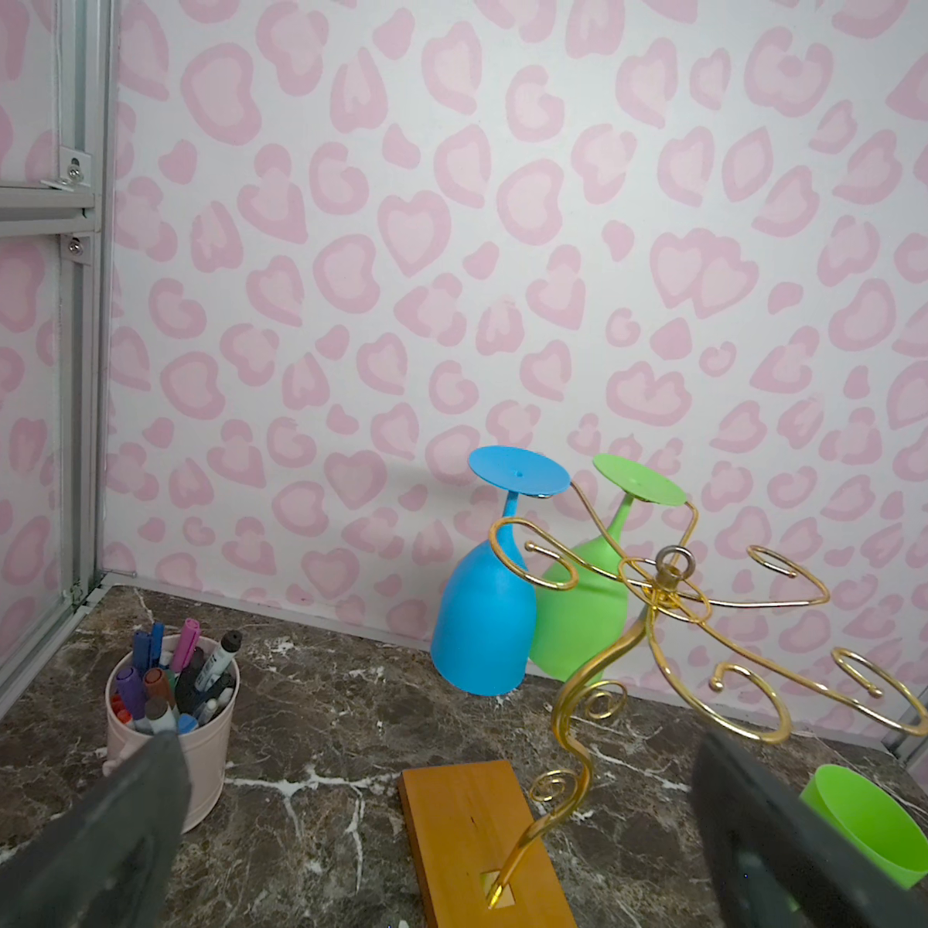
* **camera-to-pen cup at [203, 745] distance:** 389mm
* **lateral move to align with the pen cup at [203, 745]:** left by 174mm
